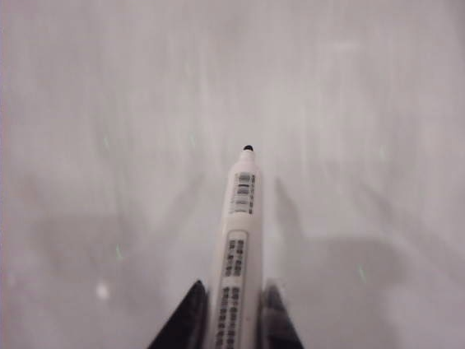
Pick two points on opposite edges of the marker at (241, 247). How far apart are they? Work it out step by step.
Real size ≈ 1.3 cm
Edge pixels: (216, 246), (261, 249)
Apparent size = √((261 - 216)² + (249 - 246)²) = 45 px
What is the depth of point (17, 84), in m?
0.278
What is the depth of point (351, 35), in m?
0.221
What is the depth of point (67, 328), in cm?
32.9
